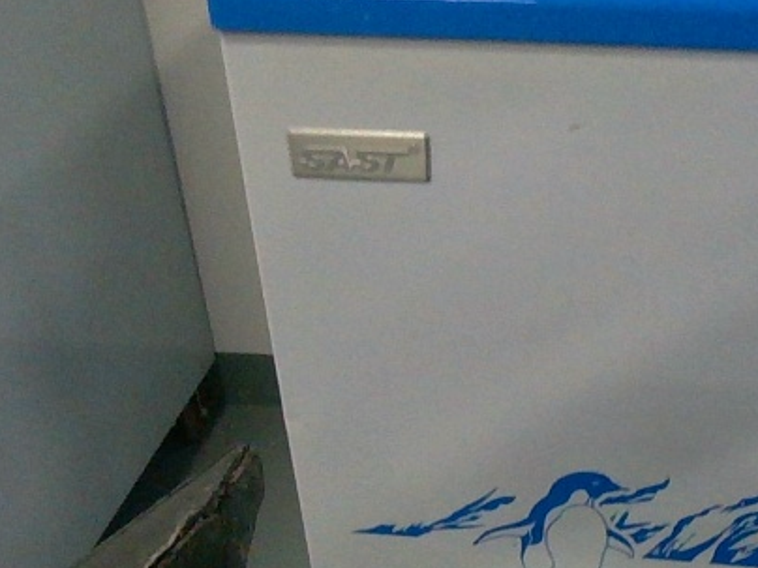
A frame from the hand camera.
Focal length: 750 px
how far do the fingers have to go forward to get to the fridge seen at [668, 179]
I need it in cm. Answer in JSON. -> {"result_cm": 26.6}
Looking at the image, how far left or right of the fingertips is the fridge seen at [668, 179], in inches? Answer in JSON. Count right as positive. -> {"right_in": 3.0}
